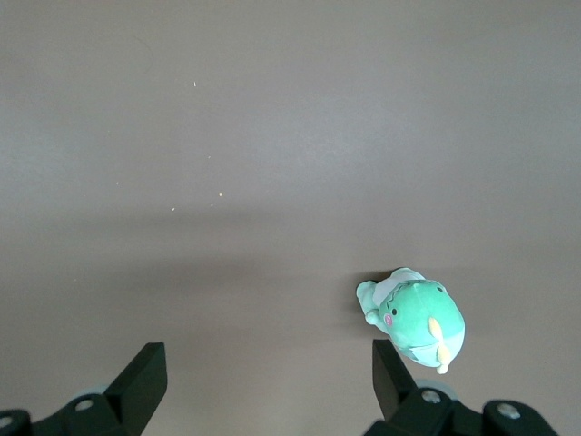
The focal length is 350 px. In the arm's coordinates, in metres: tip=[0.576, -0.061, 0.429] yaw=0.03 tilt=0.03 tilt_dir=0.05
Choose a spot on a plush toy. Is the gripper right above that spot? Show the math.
Plush toy: at (408, 306)
Going straight down, the gripper lands at: (276, 225)
Gap right in the image ≈ 0.169 m
Gap up in the image ≈ -0.087 m
Image right, in the arm's axes = (cos(yaw), sin(yaw)) = (cos(0.03), sin(0.03)) = (1.000, 0.030)
Image up, in the arm's axes = (-sin(yaw), cos(yaw)) = (-0.030, 1.000)
Move = gap right · image right + gap up · image up = 0.169 · (1.000, 0.030) + (-0.087) · (-0.030, 1.000) = (0.172, -0.082) m
New position = tip + move = (0.576, -0.061) + (0.172, -0.082) = (0.748, -0.143) m
Distance to move = √(0.172² + (-0.082)²) = 0.191 m
Lined up (within 0.02 m)? 0.191 ≥ 0.02, so no
